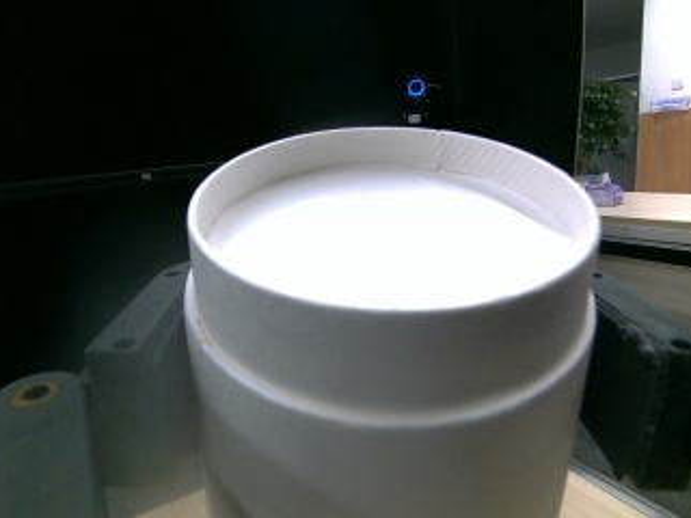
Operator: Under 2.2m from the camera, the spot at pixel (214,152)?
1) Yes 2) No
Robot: 1
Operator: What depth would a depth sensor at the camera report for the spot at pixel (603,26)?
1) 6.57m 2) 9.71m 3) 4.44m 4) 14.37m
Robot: 3
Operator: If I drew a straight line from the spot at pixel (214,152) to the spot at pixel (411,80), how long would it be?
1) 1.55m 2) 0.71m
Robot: 2
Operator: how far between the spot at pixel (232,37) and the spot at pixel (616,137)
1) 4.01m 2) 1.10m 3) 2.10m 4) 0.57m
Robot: 1
